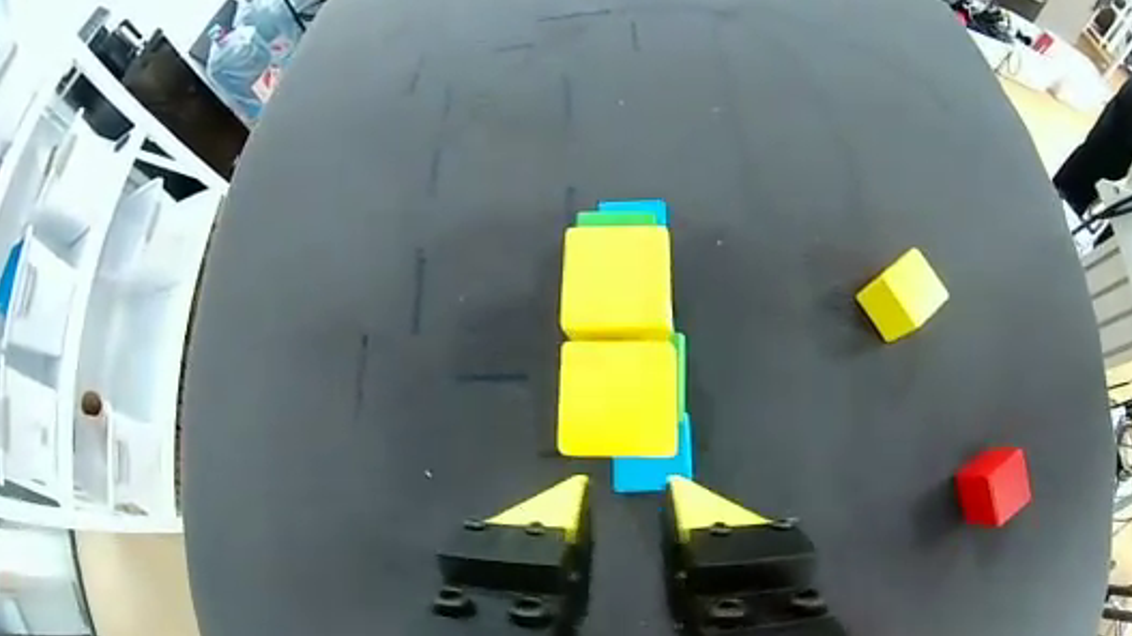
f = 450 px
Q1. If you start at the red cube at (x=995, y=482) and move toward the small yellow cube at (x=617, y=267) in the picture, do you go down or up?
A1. up

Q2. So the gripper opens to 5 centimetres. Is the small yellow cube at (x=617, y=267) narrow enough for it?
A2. Yes.

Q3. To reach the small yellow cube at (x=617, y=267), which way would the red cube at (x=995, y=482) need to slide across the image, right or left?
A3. left

